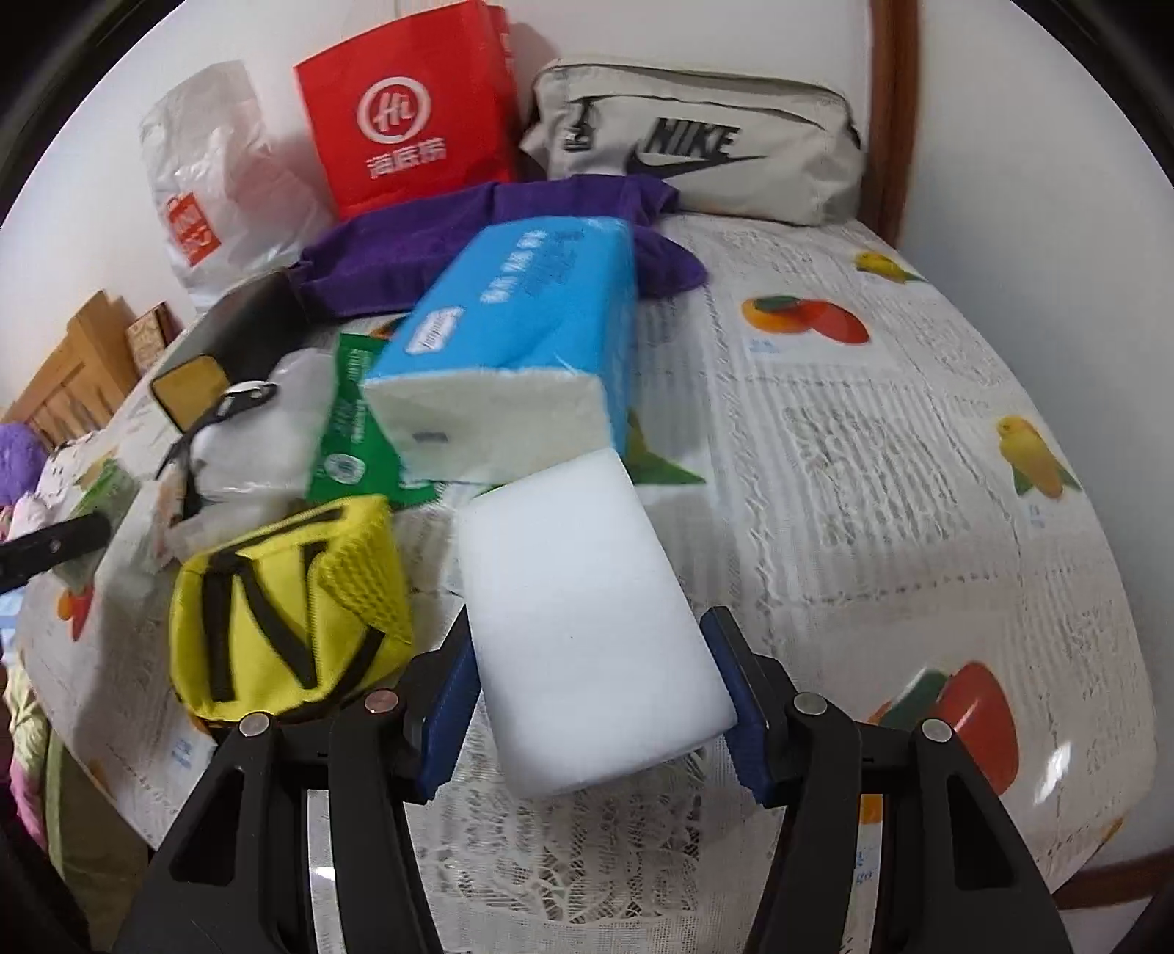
Q: How wide is the white sponge block where the fingers would close on it? [inches] Answer in JSON.
A: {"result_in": 1.9}
Q: Estimate how far from the lens the blue tissue pack is. [inches] Answer in JSON.
A: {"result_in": 5.3}
Q: Which one is less deep in the scene, the yellow pouch or the white sponge block? Answer in JSON.
A: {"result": "white sponge block"}
Q: Compute the norm of the vector from the blue tissue pack near (503, 376) to the white sponge block near (601, 680). [inches] Answer in JSON.
A: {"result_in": 3.7}
